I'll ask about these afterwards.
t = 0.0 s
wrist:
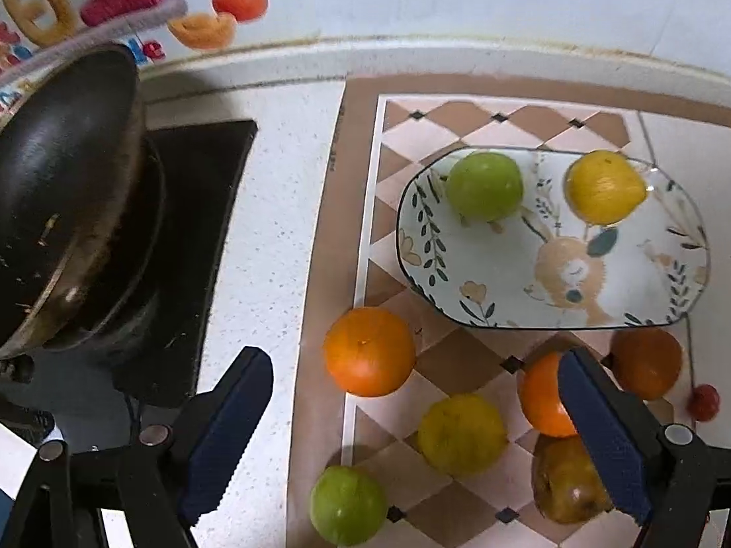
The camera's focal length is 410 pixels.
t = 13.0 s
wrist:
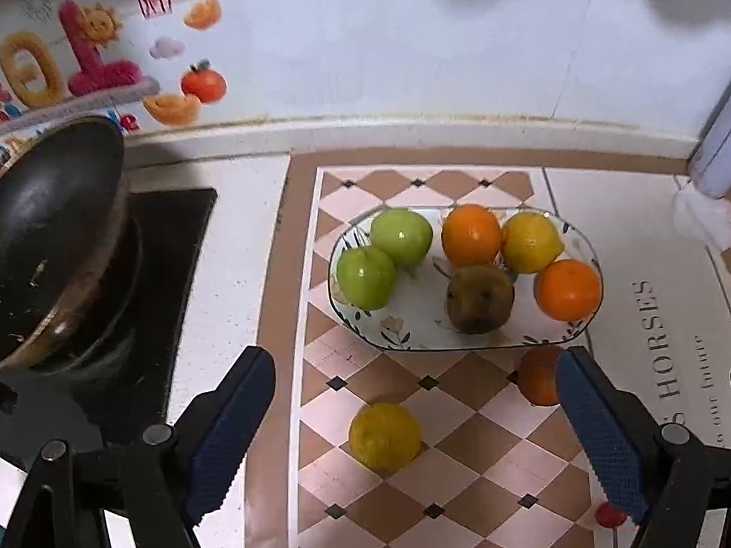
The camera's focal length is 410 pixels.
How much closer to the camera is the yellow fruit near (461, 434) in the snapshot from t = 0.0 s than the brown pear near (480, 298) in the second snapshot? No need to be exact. 101 mm
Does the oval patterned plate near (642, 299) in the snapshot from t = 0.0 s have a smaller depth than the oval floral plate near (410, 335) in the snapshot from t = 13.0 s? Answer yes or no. yes
